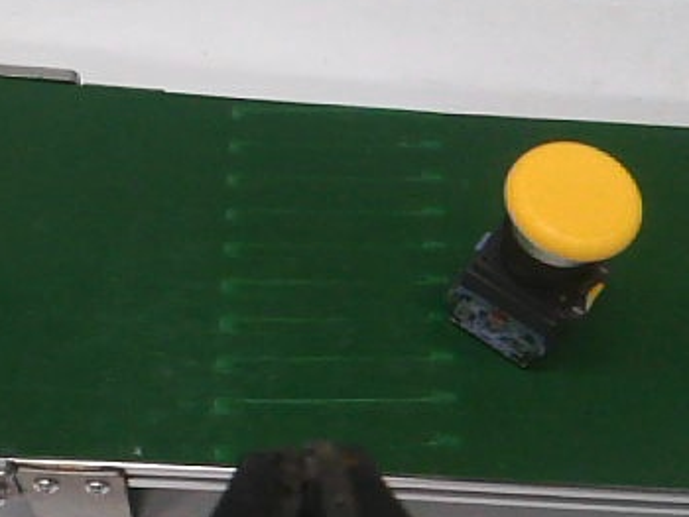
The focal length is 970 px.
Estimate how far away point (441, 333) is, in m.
0.331
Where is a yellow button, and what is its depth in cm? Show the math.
Location: (573, 199)
Endpoints: (506, 202), (640, 202)
Size in the image = 640 − 506 = 134 px
Actual size ≈ 3.7 cm
Distance from the camera = focal length × actual size / size in the image = 970 × 3.7 / 134 = 26.8 cm
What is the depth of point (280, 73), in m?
0.468
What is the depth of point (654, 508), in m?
0.318
